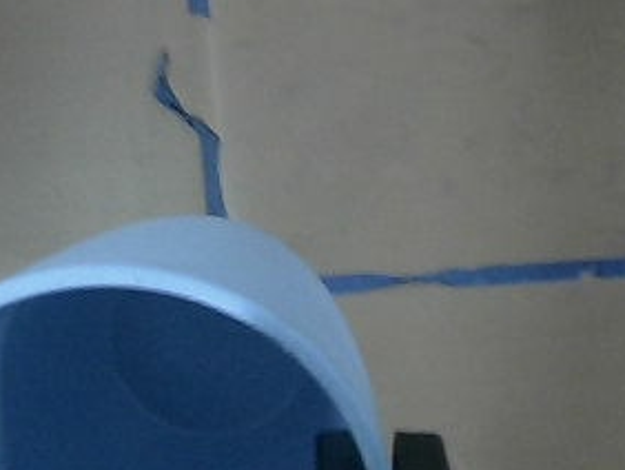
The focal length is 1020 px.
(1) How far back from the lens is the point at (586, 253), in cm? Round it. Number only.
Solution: 50
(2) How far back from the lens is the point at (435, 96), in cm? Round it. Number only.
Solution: 48
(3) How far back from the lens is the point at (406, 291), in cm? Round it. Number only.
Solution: 51
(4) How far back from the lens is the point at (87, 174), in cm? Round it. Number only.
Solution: 49
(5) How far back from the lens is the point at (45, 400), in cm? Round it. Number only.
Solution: 22
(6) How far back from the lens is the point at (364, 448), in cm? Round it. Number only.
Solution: 15
